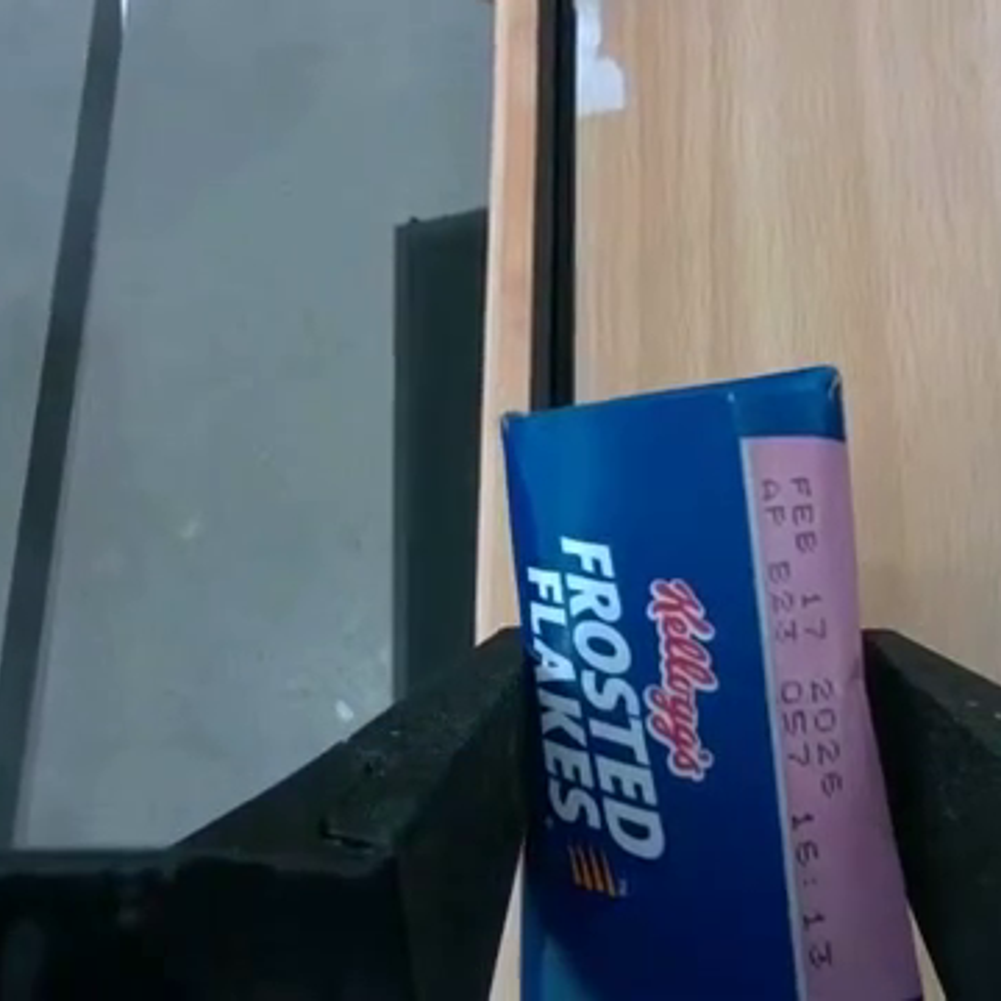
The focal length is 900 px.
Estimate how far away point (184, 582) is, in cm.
128.9
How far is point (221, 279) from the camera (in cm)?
141.1
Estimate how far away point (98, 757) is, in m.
1.26
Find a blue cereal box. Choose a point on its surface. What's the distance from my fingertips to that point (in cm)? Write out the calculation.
Where the fingertips would meet: at (700, 666), depth ≈ 11.0 cm
Blue cereal box: at (710, 888), depth ≈ 8.2 cm
Forward = object depth − fingertip depth = 8.2 − 11.0 = -2.8 cm
Right of the fingertips ≈ -0.2 cm
Down from the fingertips ≈ 1.6 cm
Total distance = √(forward² + right² + down²) = √((-2.8)² + (-0.2)² + 1.6²) = 3.2 cm
